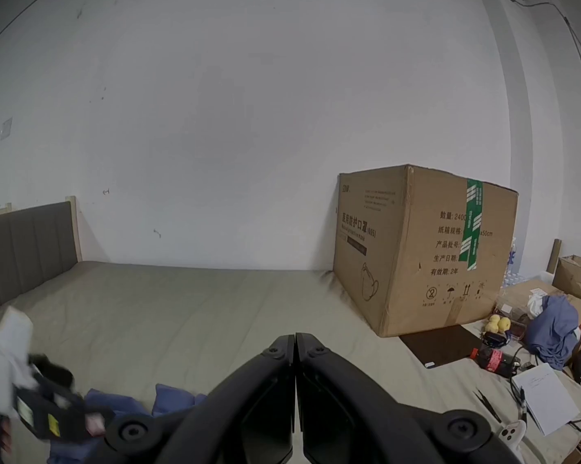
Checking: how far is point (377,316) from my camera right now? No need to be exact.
around 0.65 m
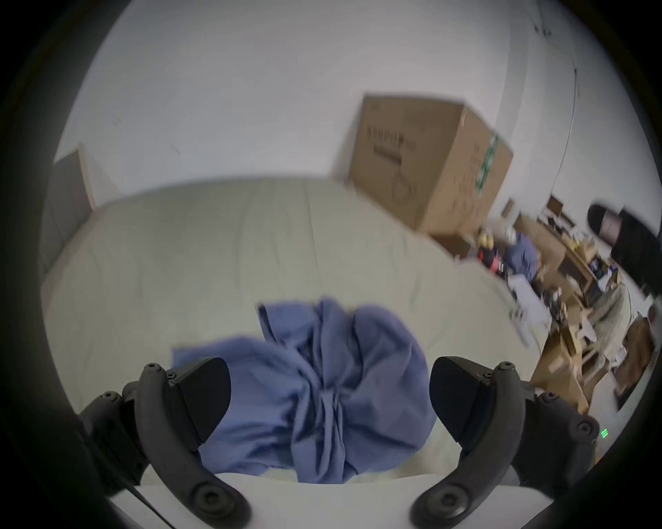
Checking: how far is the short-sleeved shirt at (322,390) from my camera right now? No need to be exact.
around 0.23 m
